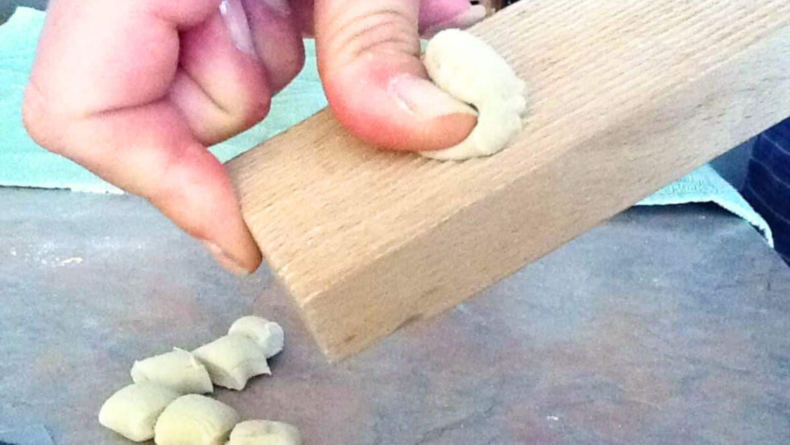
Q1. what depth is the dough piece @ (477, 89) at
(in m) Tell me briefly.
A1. The distance from the camera to the dough piece @ (477, 89) is 0.287 m.

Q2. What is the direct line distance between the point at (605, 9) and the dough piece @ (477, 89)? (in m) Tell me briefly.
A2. The real-world distance between the point at (605, 9) and the dough piece @ (477, 89) is approximately 0.046 m.

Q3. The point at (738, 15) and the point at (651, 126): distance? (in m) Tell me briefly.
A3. The real-world distance between the point at (738, 15) and the point at (651, 126) is approximately 0.035 m.

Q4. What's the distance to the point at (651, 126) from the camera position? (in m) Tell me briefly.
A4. In this image, the depth of the point at (651, 126) is roughly 0.288 m.

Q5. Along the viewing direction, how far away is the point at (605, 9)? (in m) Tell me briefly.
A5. The range from the camera to the point at (605, 9) is 0.311 m.

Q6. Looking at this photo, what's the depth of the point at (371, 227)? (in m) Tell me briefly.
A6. In this image, the depth of the point at (371, 227) is roughly 0.281 m.

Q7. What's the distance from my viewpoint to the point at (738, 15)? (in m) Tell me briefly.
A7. From where the picture was taken, the point at (738, 15) is about 0.296 m away.

